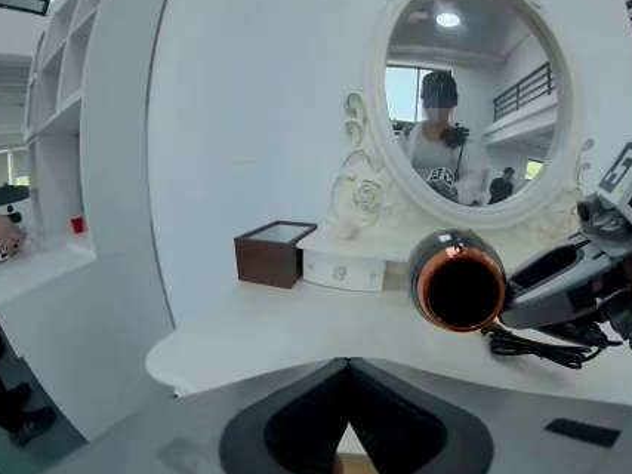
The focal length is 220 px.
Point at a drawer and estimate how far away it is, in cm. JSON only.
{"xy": [344, 273], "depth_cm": 44.2}
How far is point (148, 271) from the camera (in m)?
0.706
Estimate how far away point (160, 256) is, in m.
0.744
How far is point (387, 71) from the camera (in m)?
0.425
